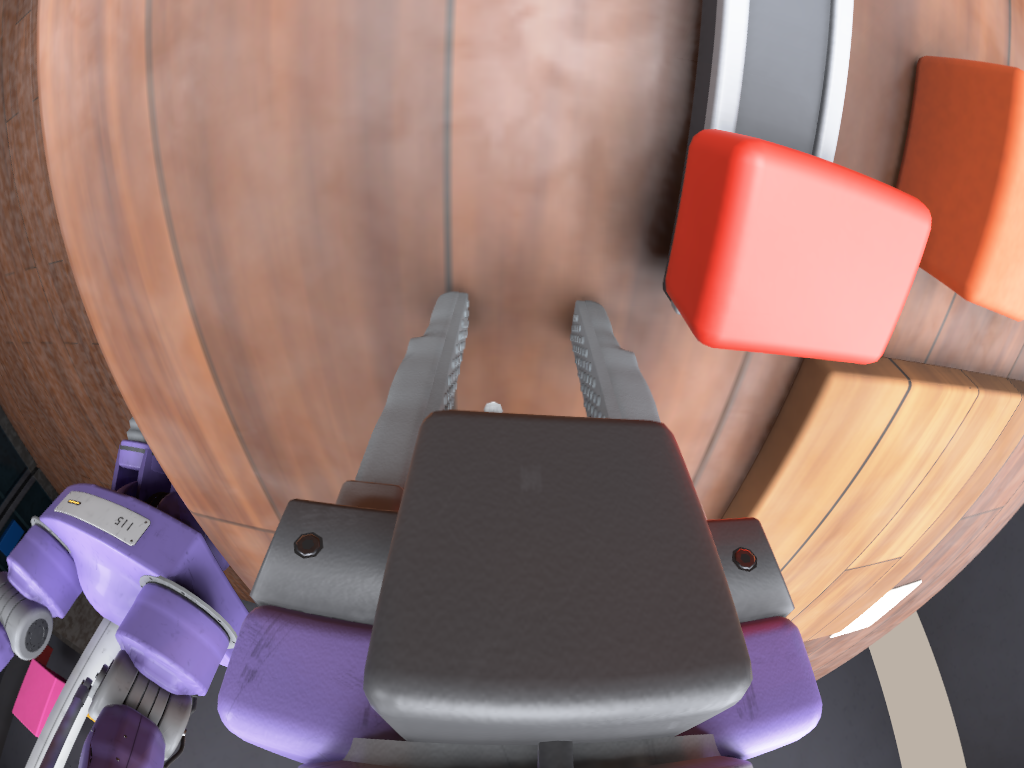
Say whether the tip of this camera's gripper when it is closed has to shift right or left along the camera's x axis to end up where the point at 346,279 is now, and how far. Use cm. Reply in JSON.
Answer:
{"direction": "left", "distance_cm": 6.9}

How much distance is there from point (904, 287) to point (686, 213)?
6.3 cm

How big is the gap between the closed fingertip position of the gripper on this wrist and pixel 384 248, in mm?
58

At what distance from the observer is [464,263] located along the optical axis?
0.510ft

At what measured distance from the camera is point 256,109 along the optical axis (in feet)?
0.387

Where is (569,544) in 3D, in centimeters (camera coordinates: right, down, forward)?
(0.5, 1.4, 3.6)

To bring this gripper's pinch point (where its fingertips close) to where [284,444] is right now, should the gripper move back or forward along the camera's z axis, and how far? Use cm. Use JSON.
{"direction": "forward", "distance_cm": 5.1}

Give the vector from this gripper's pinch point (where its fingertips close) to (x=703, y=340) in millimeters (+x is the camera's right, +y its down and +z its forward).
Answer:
(41, 17, -73)

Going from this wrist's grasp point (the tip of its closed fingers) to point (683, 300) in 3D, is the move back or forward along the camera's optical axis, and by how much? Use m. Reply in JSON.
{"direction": "back", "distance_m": 0.067}

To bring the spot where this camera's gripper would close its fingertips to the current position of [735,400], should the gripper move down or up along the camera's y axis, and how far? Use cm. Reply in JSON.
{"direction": "down", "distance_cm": 3.4}

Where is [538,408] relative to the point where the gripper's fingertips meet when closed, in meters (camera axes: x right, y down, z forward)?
(0.009, 0.038, 0.028)

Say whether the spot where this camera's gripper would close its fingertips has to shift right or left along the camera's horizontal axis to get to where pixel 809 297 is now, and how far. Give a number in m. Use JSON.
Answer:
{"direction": "right", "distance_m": 0.065}

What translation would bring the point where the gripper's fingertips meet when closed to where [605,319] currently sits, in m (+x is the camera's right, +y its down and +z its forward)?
(0.029, 0.004, -0.017)

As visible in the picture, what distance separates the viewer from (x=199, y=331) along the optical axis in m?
0.175

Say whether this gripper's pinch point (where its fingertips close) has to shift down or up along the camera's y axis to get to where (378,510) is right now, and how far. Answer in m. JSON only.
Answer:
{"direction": "down", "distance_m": 0.046}

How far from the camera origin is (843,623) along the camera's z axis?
338mm

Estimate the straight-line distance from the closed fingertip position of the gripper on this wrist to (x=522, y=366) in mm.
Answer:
25

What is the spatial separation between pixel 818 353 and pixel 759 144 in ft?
0.180

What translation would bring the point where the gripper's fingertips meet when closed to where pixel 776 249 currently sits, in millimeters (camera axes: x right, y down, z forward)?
(52, -2, -90)

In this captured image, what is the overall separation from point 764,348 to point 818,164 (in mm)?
45
